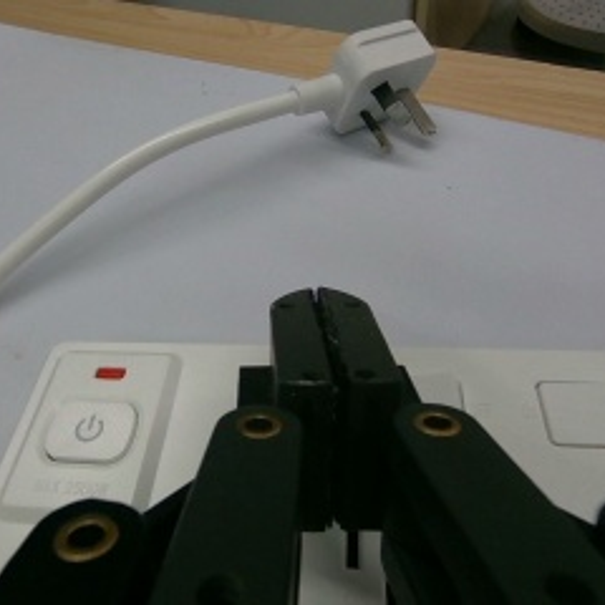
Prompt: A tray lid slides in from the camera's right side. Which is hidden first: the three-pin plug or the power button near (89,429)?
Response: the three-pin plug

Prompt: If the camera faces along -z, as in OpenGL, which would have the larger z coordinate, the three-pin plug or the power button near (89,429)?
Response: the power button

Prompt: Would shifting the three-pin plug to the right, in the camera's view, reduce its clearance from the power button near (89,429)?
Response: no

Prompt: Compared with the three-pin plug, does the power button near (89,429) need the focus ring turned more toward infinity?
Response: no

